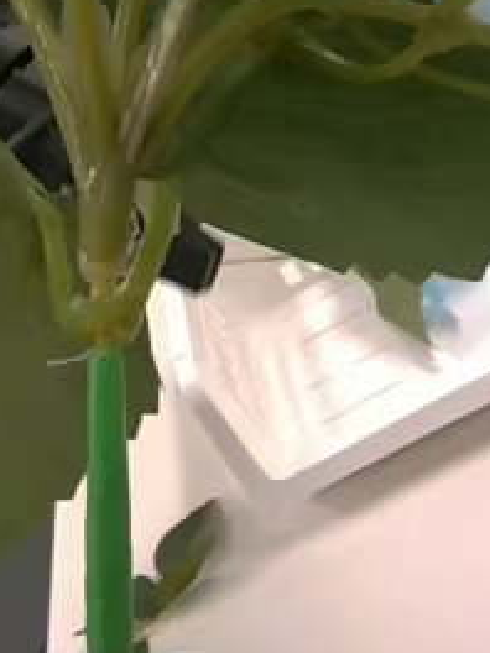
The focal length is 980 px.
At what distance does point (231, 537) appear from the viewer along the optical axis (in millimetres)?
710

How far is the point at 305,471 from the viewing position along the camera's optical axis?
0.664 meters

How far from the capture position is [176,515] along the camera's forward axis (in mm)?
757

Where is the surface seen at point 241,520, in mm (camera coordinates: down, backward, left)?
(136, -717, 5)

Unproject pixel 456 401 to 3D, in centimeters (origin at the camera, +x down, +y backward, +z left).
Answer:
(4.6, -65.4, -13.1)

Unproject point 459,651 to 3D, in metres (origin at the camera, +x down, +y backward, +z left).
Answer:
(0.169, -0.556, -0.109)

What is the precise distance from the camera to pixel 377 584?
61.6cm

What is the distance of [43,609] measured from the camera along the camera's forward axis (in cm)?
195.0

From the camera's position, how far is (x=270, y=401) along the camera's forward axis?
2.556 ft

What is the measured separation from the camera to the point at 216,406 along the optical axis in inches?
25.80

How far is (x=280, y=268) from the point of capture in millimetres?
879

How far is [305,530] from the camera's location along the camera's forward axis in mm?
679
